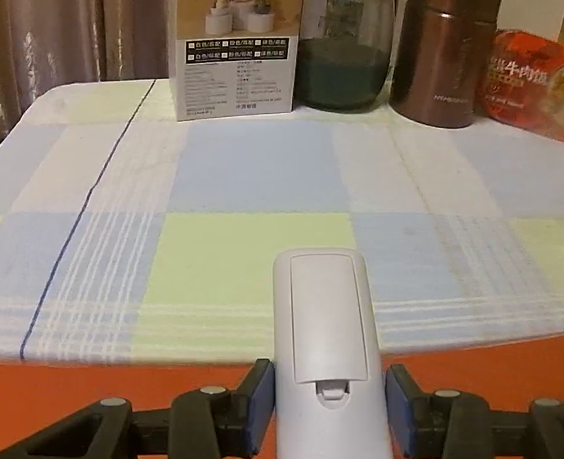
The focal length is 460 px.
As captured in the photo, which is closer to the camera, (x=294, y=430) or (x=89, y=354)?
(x=294, y=430)

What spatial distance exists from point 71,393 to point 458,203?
341 millimetres

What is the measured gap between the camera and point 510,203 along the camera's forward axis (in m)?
0.398

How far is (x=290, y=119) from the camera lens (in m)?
0.505

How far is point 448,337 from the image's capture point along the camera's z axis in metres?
0.270

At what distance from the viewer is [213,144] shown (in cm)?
44.9

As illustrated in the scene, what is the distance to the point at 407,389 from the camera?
0.367ft

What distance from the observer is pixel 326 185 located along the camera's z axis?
1.317 feet

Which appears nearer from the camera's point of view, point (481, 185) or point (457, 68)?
point (481, 185)

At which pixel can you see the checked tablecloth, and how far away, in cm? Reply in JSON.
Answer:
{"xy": [246, 190], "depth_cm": 38.9}

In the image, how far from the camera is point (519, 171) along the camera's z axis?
1.481 ft

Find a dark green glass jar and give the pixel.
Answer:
[345,42]

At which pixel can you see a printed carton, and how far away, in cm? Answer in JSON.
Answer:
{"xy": [237, 49], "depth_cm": 45.6}

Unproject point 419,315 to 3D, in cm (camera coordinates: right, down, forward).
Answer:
(8.8, 5.5, 28.4)

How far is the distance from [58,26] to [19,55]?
0.175 meters

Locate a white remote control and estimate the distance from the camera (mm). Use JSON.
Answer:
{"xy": [330, 363], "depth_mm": 143}

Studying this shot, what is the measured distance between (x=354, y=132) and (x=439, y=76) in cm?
12.5

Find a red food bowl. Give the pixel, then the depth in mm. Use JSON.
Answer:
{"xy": [548, 86], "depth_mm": 511}

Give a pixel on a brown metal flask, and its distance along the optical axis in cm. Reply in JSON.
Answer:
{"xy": [447, 49], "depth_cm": 47.1}

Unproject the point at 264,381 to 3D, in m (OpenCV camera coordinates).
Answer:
(-0.006, 0.045, 0.132)

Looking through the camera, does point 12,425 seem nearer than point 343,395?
No

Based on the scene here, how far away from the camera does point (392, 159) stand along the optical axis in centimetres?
44.7

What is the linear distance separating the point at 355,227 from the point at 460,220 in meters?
0.095
